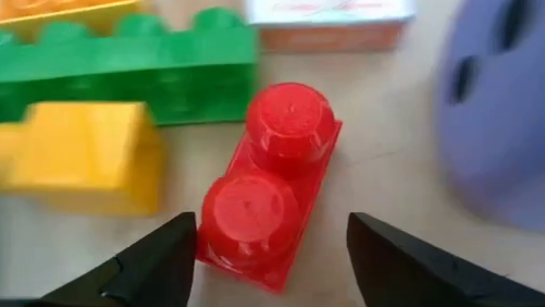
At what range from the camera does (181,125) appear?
0.14 metres

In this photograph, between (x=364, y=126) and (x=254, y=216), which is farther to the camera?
(x=364, y=126)

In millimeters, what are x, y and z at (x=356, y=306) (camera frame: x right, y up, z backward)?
(27, -50, -116)

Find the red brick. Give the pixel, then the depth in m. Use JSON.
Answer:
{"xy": [270, 185], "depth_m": 0.096}

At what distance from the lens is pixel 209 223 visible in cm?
9.2

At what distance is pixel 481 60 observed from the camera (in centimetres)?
11.0

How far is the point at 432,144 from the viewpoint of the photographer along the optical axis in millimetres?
142

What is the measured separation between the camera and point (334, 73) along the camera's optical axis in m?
0.15

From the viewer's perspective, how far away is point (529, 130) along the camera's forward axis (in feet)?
0.30

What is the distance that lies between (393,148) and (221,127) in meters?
0.07

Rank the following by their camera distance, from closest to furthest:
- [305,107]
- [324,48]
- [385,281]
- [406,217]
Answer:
[385,281] < [305,107] < [406,217] < [324,48]

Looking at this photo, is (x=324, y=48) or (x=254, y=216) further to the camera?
(x=324, y=48)

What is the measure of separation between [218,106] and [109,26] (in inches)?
2.53

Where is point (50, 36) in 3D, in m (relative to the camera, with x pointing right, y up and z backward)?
(-0.086, 0.045, -0.130)

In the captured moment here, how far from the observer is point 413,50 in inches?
6.33

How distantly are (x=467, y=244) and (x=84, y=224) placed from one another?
0.14m

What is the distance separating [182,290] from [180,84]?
72 mm

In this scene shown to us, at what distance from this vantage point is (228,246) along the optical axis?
0.09m
